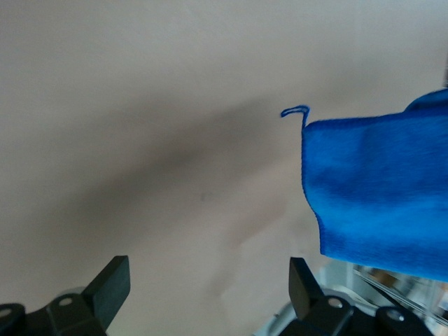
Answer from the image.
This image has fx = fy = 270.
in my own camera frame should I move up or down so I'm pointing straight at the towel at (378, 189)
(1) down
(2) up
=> 2
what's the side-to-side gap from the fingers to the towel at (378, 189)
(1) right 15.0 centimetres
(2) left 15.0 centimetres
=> 1
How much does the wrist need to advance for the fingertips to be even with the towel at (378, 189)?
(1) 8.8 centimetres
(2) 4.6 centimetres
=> 1
